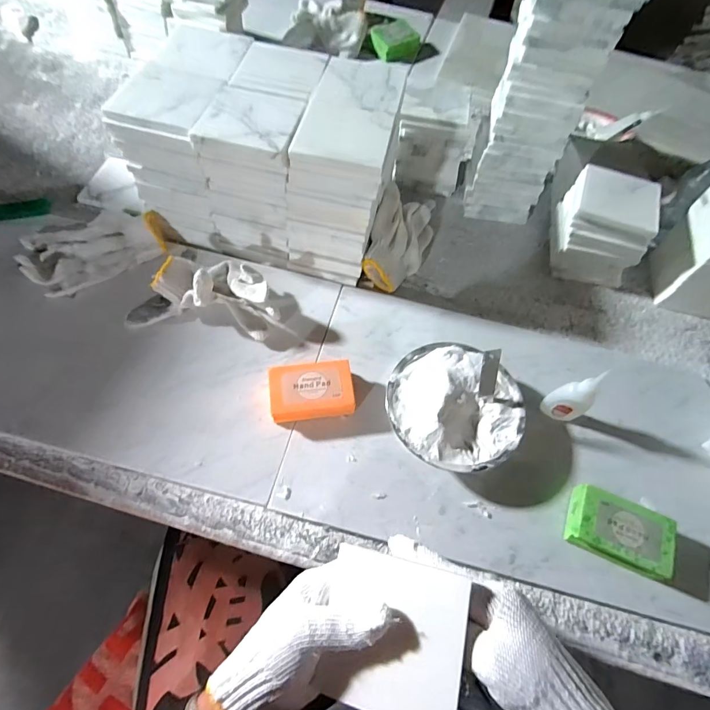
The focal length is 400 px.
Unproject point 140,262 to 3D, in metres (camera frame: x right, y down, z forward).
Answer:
(-0.293, -0.125, 0.547)

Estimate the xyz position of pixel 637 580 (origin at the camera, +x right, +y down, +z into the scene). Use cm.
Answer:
(28.9, 23.2, 39.6)

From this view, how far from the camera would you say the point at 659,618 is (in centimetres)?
38.7

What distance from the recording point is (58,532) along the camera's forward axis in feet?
3.56

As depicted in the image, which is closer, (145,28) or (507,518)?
(507,518)

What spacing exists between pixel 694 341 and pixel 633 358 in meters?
0.11

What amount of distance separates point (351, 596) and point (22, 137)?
33.88 inches

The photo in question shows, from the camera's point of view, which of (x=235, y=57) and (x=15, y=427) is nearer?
(x=15, y=427)

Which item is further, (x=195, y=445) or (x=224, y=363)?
(x=224, y=363)

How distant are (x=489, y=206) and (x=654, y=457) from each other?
425 millimetres

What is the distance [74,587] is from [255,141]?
1.27 m

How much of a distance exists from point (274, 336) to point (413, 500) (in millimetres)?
255

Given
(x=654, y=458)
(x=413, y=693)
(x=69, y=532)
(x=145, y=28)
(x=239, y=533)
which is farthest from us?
(x=69, y=532)

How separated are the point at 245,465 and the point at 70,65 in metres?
0.88

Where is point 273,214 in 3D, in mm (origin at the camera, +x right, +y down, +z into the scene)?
(-103, -175, 507)

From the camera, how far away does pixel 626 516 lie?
1.306 ft

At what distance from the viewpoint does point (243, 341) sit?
0.50 meters

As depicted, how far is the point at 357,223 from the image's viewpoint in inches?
19.01

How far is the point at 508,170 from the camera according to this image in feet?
1.98

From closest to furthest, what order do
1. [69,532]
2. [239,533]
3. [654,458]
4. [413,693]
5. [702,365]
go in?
1. [413,693]
2. [239,533]
3. [654,458]
4. [702,365]
5. [69,532]

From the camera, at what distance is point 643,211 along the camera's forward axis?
515 millimetres

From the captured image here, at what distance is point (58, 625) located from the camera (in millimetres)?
1040

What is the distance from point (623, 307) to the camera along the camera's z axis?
58.1cm
